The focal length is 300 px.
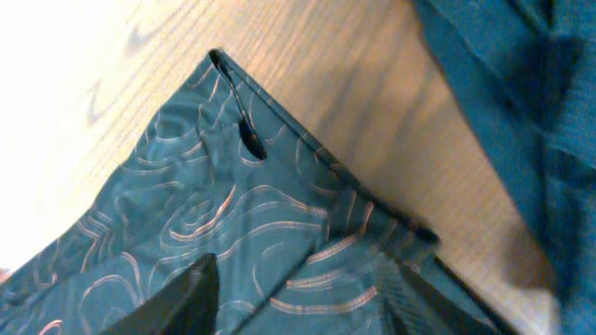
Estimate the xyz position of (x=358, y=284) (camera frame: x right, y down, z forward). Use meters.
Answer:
(0.034, 0.064, 0.164)

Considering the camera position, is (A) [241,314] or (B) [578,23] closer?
(B) [578,23]

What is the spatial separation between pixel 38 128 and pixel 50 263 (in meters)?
0.19

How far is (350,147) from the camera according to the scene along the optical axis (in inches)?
7.04

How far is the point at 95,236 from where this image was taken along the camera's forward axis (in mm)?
281

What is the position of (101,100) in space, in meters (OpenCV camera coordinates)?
(-0.212, -0.071, 0.328)

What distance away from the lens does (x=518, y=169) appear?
133 mm

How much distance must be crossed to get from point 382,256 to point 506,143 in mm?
80

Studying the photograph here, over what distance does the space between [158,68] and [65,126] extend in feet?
0.55

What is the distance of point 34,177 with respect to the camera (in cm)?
37.6

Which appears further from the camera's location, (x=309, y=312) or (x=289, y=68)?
(x=289, y=68)

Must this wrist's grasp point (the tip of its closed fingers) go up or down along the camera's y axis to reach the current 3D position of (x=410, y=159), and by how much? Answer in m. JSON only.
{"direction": "up", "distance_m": 0.038}

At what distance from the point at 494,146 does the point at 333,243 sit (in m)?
0.10

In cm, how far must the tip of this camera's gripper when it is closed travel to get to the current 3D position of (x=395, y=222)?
8.4

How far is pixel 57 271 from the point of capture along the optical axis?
0.31 m

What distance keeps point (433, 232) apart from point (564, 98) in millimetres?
77

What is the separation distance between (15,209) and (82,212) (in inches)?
6.43

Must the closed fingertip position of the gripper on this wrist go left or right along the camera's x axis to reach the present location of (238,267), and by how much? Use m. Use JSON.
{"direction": "left", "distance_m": 0.038}

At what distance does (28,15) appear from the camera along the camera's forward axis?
0.44 m

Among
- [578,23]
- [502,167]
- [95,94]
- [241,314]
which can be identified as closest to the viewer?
[578,23]

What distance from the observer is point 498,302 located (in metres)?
0.13

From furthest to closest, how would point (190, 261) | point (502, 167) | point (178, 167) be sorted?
1. point (178, 167)
2. point (190, 261)
3. point (502, 167)

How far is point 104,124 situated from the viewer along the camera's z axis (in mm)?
316

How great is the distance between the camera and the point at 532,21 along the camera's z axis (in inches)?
5.00

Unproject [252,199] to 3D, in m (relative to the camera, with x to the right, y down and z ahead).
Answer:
(-0.029, 0.023, 0.208)

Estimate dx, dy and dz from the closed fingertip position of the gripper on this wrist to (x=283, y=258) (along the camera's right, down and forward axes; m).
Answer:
(-0.007, 0.023, 0.094)

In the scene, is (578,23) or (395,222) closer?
(578,23)
